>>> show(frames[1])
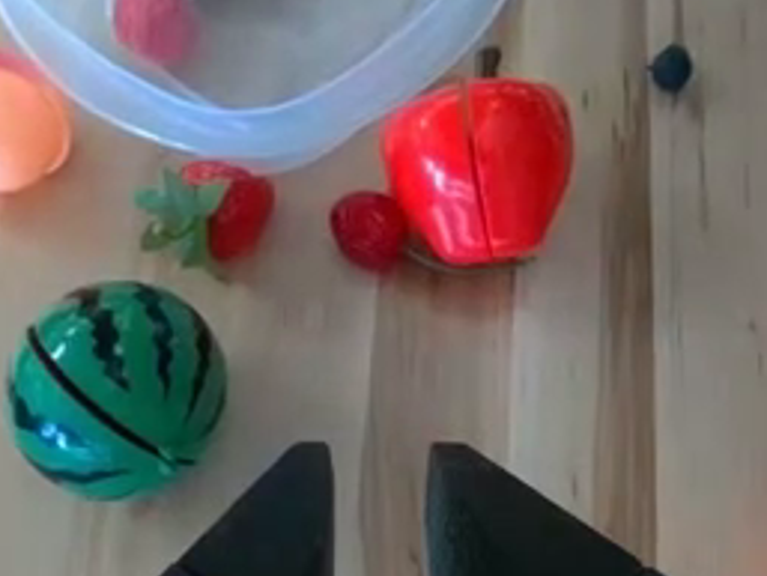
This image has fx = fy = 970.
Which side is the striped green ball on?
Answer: left
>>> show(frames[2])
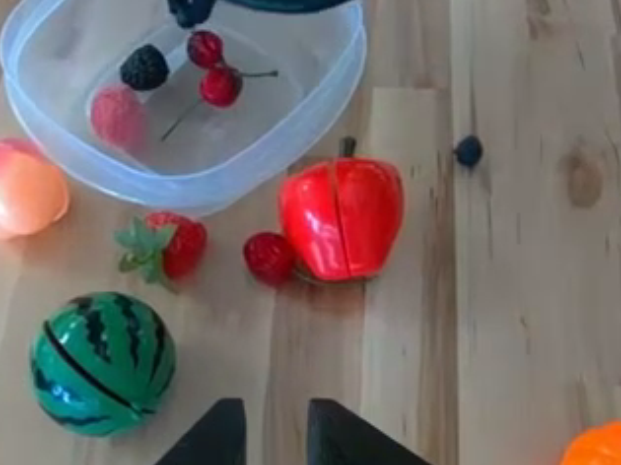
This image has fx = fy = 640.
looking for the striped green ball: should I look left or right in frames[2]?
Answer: left
